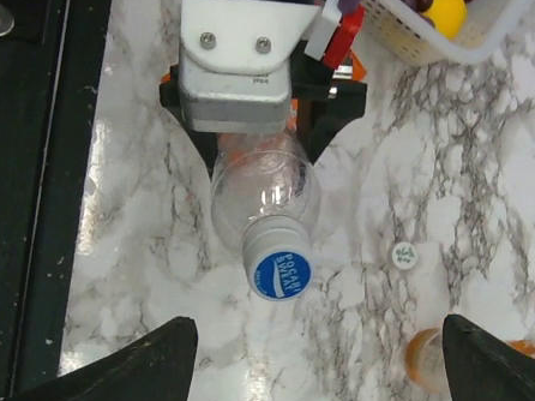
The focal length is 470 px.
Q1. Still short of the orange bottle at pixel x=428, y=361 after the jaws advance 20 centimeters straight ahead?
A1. no

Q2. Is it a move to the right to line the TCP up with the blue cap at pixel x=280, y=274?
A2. no

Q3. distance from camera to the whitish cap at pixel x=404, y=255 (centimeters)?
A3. 49.3 centimeters

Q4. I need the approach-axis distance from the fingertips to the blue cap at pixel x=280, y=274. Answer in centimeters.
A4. 4.1 centimeters

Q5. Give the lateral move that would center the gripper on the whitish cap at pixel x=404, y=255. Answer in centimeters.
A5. right by 7.9 centimeters

